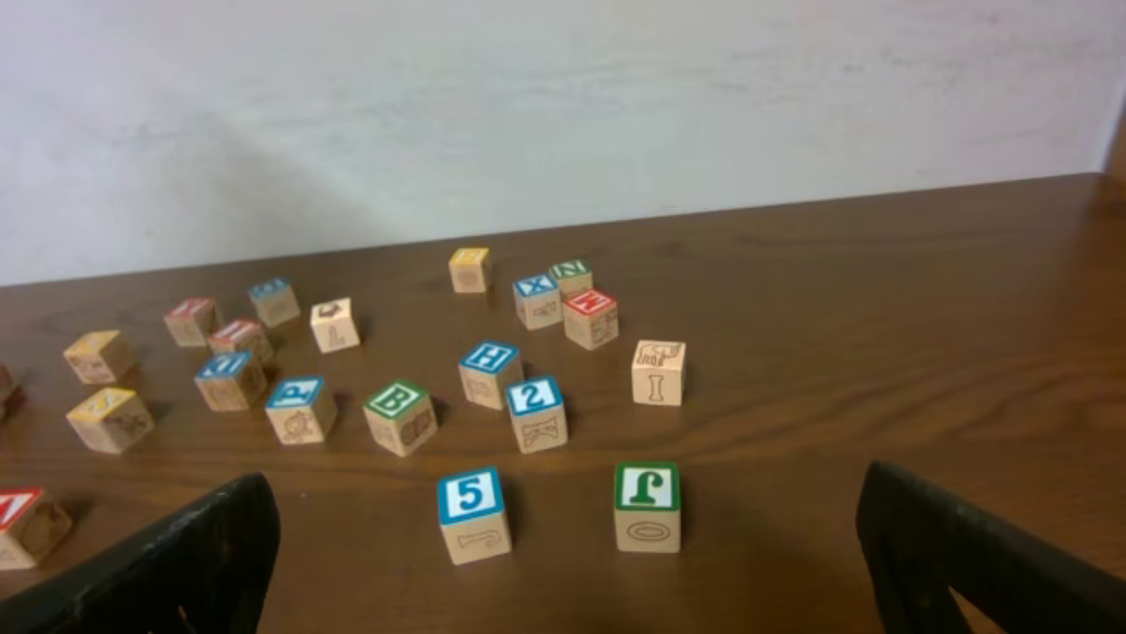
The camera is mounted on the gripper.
If the photo were rotated a quarter turn clockwise, would the arrow block @ (x=37, y=522) end up nearer the bottom or top? Answer in JSON.
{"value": "top"}
If the green block @ (x=646, y=481) and the arrow block @ (x=37, y=522) traded places, would the green block @ (x=646, y=481) end up to the left or right of the arrow block @ (x=37, y=522)? Answer in JSON.
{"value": "left"}
